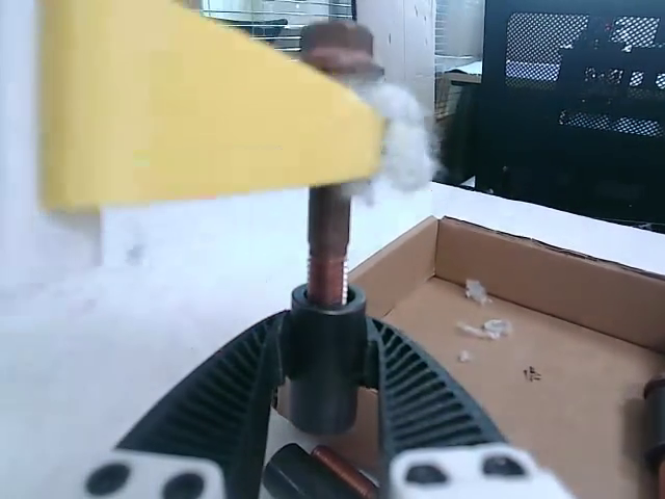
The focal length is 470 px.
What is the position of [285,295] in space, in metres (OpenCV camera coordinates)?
(-0.034, 0.029, 0.301)

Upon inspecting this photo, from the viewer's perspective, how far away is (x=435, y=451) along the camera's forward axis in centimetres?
7.9

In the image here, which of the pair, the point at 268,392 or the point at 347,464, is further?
the point at 347,464

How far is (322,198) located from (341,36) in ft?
0.12

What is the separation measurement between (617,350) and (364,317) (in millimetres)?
217

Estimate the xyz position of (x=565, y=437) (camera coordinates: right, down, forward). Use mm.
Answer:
(103, 85, 214)

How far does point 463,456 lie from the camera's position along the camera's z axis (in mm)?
77

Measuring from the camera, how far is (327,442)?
18.8cm

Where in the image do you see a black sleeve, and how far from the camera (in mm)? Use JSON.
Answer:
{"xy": [323, 364], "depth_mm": 120}

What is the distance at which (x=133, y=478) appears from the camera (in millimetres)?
72

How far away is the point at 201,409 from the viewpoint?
91 millimetres

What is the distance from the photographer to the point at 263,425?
0.327ft

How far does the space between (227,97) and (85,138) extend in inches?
0.75

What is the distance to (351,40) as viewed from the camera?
97 mm

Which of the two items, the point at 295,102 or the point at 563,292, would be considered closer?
the point at 295,102

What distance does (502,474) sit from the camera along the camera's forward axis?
73 millimetres

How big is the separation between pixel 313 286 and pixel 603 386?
19.9 centimetres
